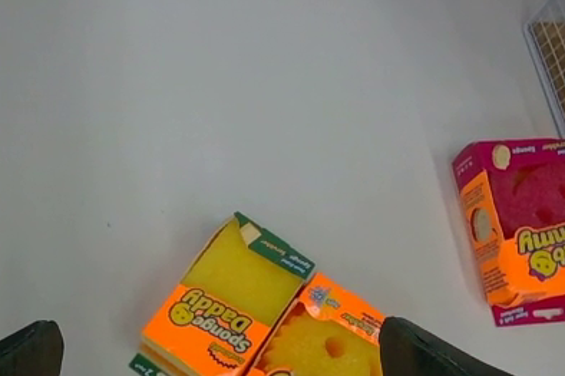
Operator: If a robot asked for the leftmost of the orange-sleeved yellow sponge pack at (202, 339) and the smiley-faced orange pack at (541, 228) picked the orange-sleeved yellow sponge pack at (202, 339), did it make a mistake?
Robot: No
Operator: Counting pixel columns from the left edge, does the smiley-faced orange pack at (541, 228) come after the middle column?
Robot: Yes
